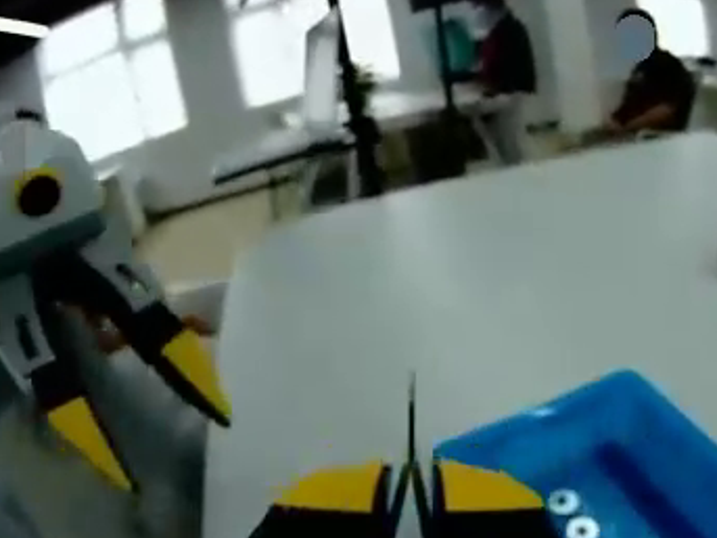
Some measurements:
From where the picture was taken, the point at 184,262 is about 300cm away.
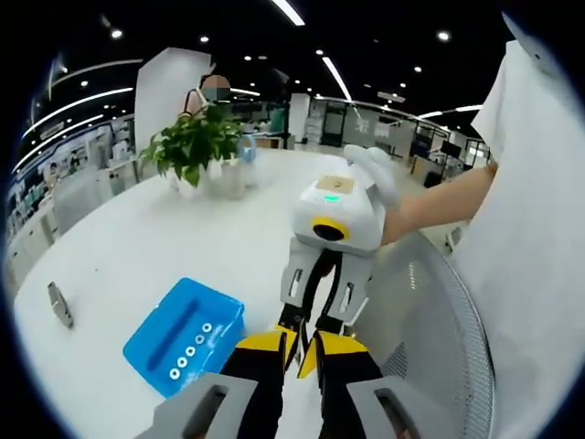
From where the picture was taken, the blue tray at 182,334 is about 23cm away.
